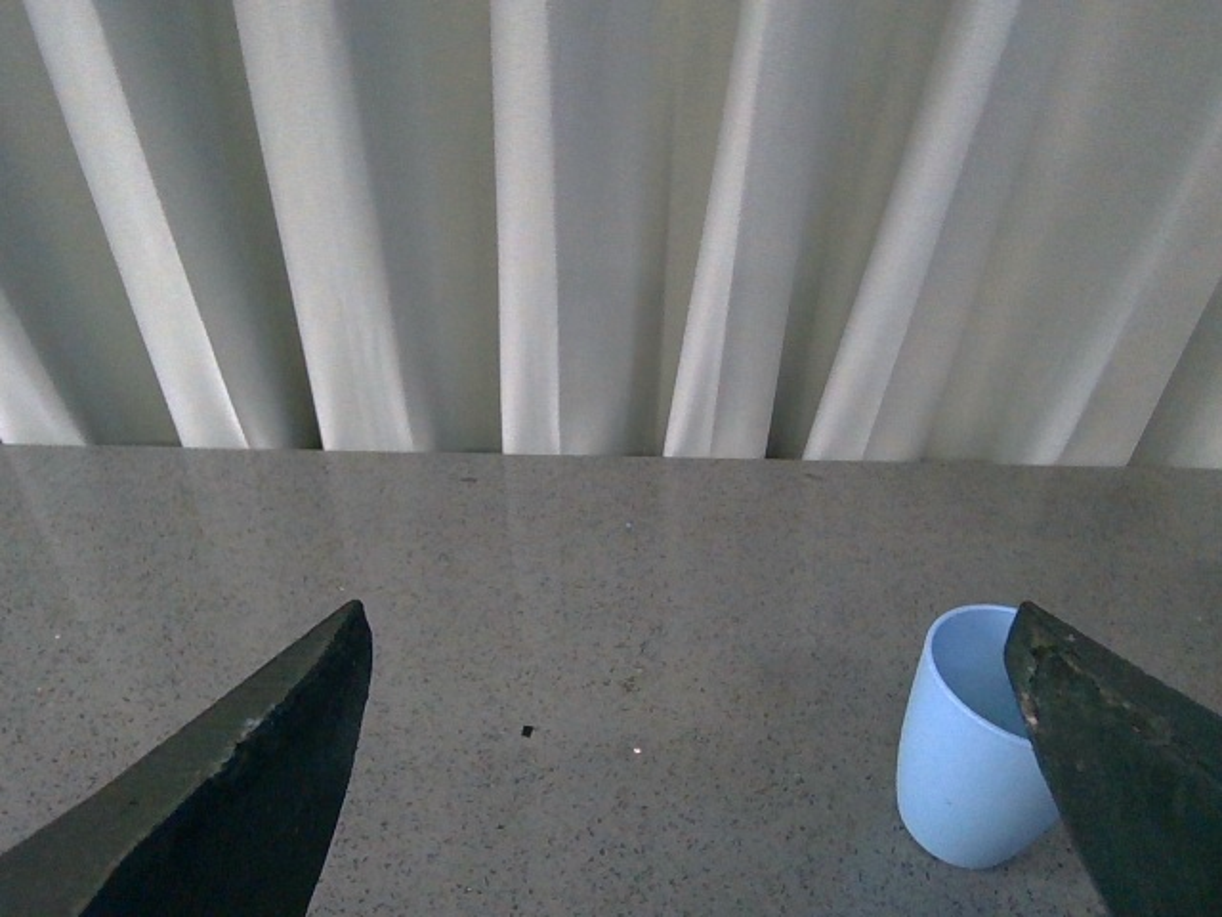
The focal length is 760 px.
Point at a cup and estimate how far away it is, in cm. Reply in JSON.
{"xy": [974, 797], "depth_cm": 30.7}
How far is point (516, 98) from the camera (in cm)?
46.6
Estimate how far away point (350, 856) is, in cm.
34.0
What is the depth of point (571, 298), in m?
0.552
